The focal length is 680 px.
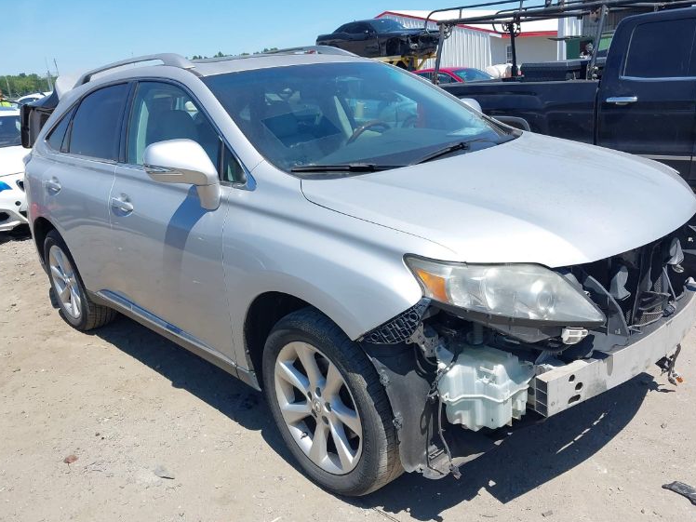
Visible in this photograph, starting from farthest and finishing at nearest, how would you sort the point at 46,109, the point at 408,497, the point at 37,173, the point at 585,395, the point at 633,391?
the point at 46,109
the point at 37,173
the point at 633,391
the point at 408,497
the point at 585,395

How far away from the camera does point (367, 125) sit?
3453 mm

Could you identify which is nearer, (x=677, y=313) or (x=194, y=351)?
(x=677, y=313)

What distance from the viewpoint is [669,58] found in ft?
20.0

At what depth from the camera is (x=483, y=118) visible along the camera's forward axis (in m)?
4.11

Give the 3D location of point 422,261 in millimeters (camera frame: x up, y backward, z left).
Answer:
(-3, -2390, -262)

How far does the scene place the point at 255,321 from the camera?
3.13 metres

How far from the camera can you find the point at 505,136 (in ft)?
12.5

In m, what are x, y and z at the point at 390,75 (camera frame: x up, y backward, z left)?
(1.11, -4.13, -0.25)

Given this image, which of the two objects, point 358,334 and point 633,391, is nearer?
point 358,334

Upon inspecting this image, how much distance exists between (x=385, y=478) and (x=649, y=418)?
58.6 inches

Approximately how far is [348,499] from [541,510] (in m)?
0.82

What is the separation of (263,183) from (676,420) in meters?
2.29

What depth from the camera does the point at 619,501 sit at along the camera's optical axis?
2.80 meters

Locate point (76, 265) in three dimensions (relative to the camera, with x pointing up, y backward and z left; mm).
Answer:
(-32, -4660, 1837)

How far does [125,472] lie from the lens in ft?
11.1

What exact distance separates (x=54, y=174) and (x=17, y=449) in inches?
74.4

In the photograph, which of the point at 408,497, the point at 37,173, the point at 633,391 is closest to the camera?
the point at 408,497

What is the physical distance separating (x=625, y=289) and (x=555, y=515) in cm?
96

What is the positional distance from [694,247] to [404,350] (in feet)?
5.46

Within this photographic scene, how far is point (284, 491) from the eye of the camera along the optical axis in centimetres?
308

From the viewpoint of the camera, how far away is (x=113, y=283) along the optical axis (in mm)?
4232

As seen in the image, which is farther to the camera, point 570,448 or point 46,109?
point 46,109
